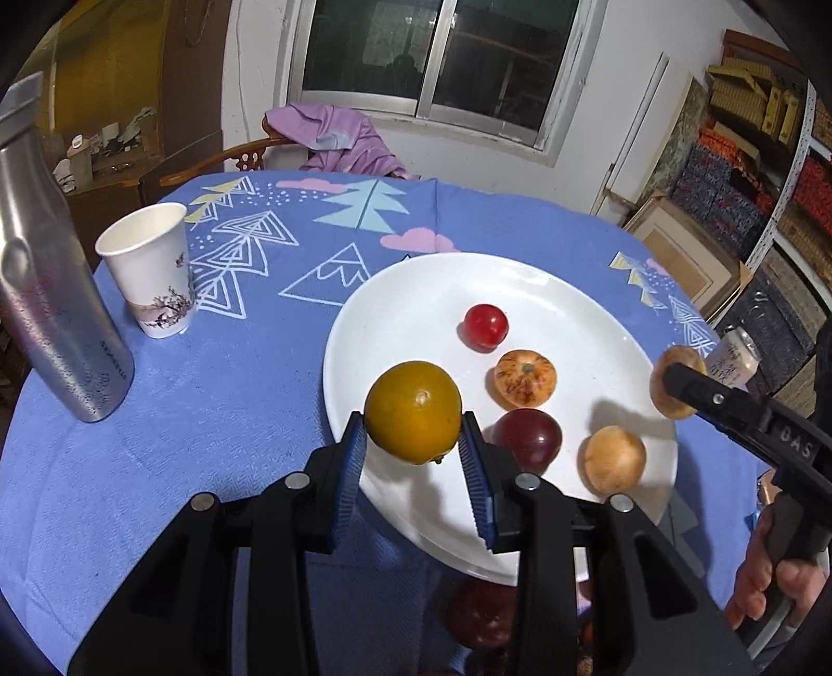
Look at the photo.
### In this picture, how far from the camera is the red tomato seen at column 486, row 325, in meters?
0.214 meters

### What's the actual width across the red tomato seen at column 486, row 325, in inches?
1.2 inches

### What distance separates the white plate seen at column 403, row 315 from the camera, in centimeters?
22.7 centimeters

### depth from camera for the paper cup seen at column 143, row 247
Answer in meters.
0.135 meters

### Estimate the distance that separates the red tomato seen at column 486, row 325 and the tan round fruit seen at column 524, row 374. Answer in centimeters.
4.6 centimeters

